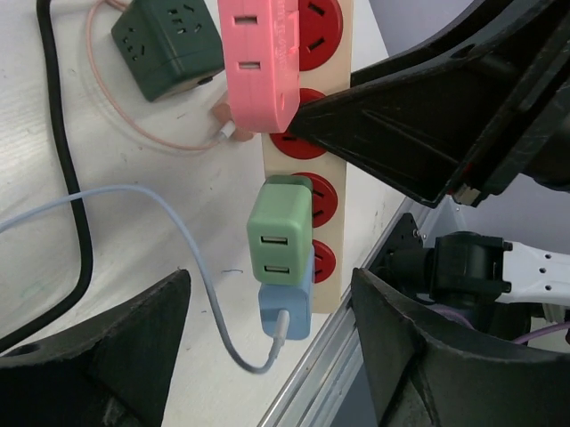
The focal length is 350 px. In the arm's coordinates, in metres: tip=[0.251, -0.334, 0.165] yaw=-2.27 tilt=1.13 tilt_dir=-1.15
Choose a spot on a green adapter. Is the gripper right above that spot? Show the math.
Green adapter: pixel (280, 224)
Spot straight below the gripper: (137, 265)
Gap right in the picture ~ 0.005 m
Gap up in the picture ~ 0.022 m
Picture right, in the arm's axes = (cos(yaw), sin(yaw)) = (cos(-2.27), sin(-2.27)) = (-0.644, -0.765)
Picture up, in the arm's axes = (-sin(yaw), cos(yaw)) = (0.765, -0.644)
Move = gap right * picture right + gap up * picture up = 0.005 * (-0.644, -0.765) + 0.022 * (0.765, -0.644) = (0.014, -0.018) m
Goal = tip + move = (0.251, -0.334) + (0.014, -0.018) = (0.265, -0.352) m
Length of the move = sqrt(0.014**2 + (-0.018)**2) = 0.023 m
Lined up (within 0.02 m)? 0.023 >= 0.02, so no
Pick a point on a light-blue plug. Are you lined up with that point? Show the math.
Light-blue plug: pixel (276, 297)
Spot straight below the gripper: (137, 265)
Gap right in the picture ~ 0.024 m
Gap up in the picture ~ -0.014 m
Picture right, in the arm's axes = (cos(yaw), sin(yaw)) = (cos(-2.27), sin(-2.27)) = (-0.644, -0.765)
Picture up, in the arm's axes = (-sin(yaw), cos(yaw)) = (0.765, -0.644)
Move = gap right * picture right + gap up * picture up = 0.024 * (-0.644, -0.765) + (-0.014) * (0.765, -0.644) = (-0.026, -0.009) m
Goal = tip + move = (0.251, -0.334) + (-0.026, -0.009) = (0.225, -0.343) m
Length of the move = sqrt((-0.026)**2 + (-0.009)**2) = 0.028 m
Lined up (within 0.02 m)? 0.028 >= 0.02, so no
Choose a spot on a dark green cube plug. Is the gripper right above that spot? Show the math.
Dark green cube plug: pixel (166, 39)
Spot straight below the gripper: (137, 265)
Gap right in the picture ~ -0.011 m (as if seen from straight overhead; perspective puts the point's pixel right of the landing spot)
Gap up in the picture ~ 0.149 m
Picture right, in the arm's axes = (cos(yaw), sin(yaw)) = (cos(-2.27), sin(-2.27)) = (-0.644, -0.765)
Picture up, in the arm's axes = (-sin(yaw), cos(yaw)) = (0.765, -0.644)
Move = gap right * picture right + gap up * picture up = -0.011 * (-0.644, -0.765) + 0.149 * (0.765, -0.644) = (0.121, -0.088) m
Goal = tip + move = (0.251, -0.334) + (0.121, -0.088) = (0.372, -0.422) m
Length of the move = sqrt(0.121**2 + (-0.088)**2) = 0.150 m
Lined up (within 0.02 m)? 0.150 >= 0.02, so no
